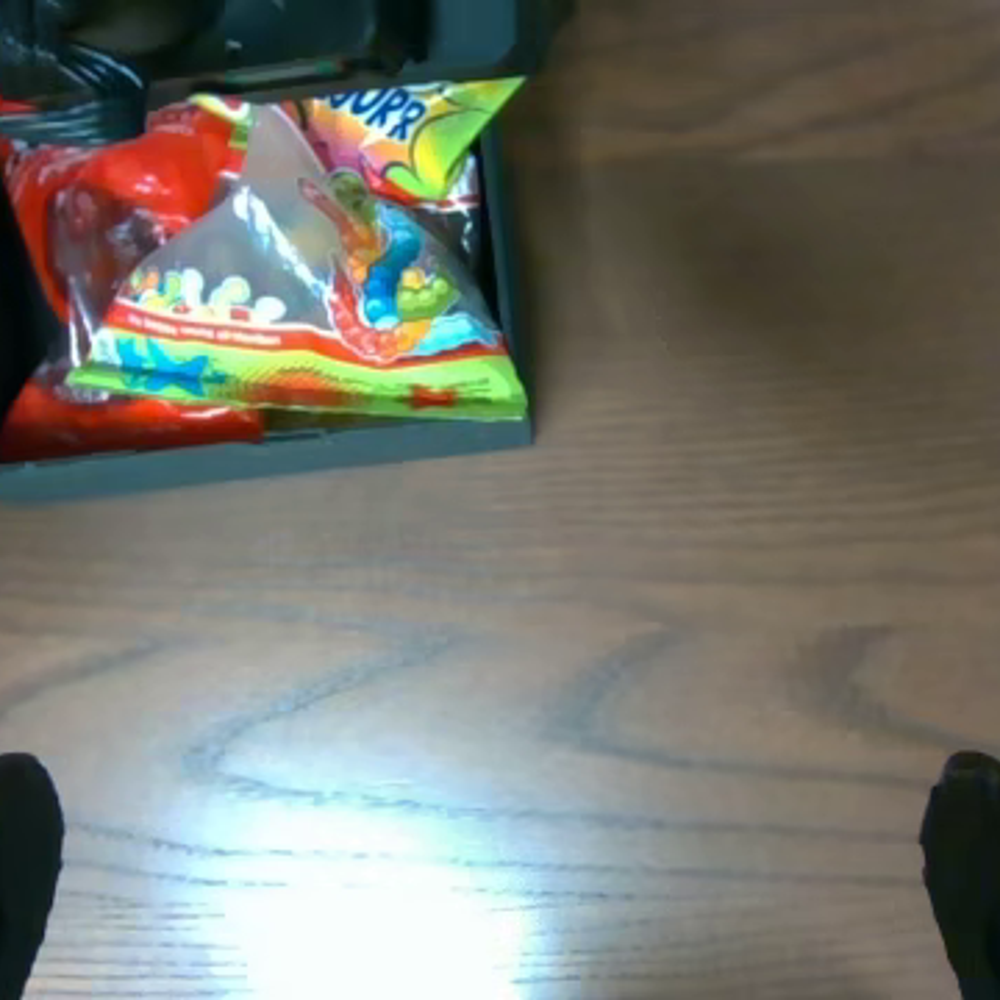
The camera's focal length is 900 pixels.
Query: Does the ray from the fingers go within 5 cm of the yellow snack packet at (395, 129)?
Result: no
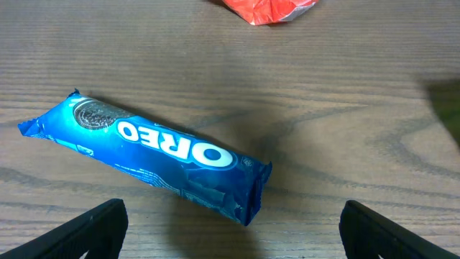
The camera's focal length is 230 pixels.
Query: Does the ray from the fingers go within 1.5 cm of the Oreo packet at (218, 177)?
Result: no
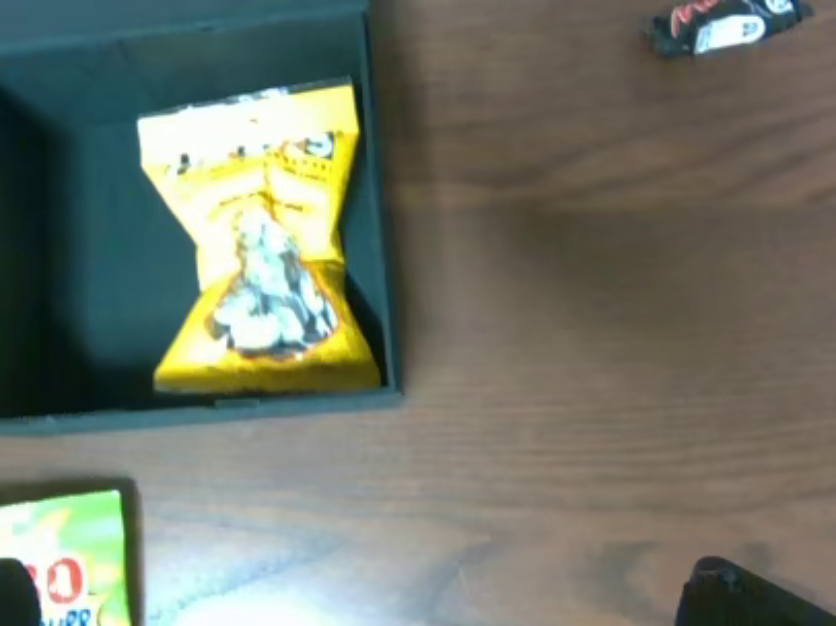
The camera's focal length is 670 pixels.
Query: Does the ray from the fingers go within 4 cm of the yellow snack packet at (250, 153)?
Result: no
